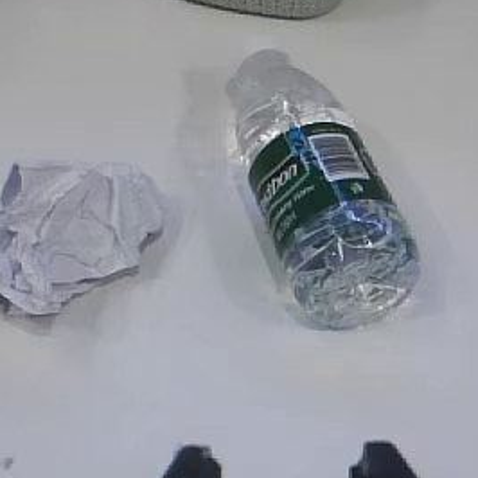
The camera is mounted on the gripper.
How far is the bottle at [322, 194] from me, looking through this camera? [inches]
Somewhere near 15.6 inches.
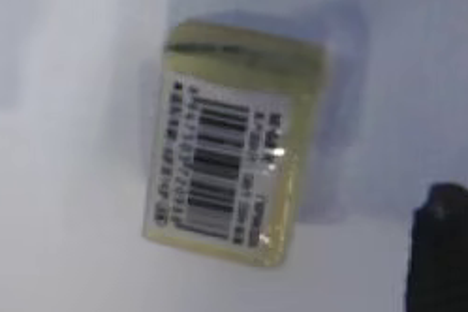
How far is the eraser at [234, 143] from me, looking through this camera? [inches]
Somewhere near 5.1 inches.
